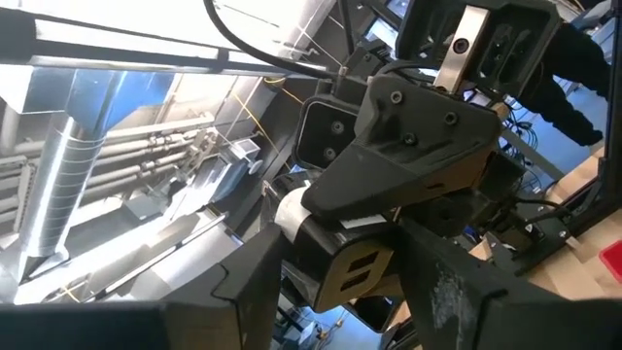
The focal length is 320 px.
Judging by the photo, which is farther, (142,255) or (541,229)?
(142,255)

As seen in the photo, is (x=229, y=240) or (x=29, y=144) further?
(x=229, y=240)

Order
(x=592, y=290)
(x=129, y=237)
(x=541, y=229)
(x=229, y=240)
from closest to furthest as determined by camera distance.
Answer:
(x=592, y=290) < (x=541, y=229) < (x=129, y=237) < (x=229, y=240)

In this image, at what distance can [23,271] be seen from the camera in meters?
2.67

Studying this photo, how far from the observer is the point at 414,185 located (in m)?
0.10

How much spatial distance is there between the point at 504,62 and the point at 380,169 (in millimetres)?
79

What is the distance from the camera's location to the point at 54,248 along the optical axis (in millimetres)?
2676

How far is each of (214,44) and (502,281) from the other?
2482 mm

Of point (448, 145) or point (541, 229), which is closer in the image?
point (448, 145)

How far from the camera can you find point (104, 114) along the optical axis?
2.09 meters

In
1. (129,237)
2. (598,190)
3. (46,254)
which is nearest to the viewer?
(598,190)

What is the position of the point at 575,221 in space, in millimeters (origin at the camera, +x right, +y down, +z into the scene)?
(398, 65, 471)

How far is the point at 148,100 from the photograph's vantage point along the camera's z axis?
2.36 m

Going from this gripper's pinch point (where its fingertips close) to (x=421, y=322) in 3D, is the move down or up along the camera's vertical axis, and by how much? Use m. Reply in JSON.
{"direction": "down", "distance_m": 0.020}

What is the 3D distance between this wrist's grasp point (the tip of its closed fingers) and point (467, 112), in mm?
67

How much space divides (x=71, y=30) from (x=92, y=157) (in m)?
1.22

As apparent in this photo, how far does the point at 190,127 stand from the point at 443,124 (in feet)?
13.43

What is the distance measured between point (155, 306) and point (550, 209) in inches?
25.84

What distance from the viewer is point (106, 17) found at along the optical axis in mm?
1976

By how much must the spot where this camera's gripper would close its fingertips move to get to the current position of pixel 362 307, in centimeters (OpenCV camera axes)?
(1.9, 5.7, 7.4)

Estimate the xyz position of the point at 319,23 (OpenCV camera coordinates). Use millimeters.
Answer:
(86, -2117, 4302)

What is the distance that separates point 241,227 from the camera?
5.19m

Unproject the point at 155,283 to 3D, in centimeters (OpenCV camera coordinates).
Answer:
(-211.9, 142.0, 422.0)

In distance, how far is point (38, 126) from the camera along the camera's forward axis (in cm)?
214.1

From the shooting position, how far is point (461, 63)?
128 millimetres

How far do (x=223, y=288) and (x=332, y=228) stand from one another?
0.127 feet

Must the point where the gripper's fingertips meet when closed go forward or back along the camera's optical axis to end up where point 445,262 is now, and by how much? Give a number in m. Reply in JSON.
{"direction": "back", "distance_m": 0.036}
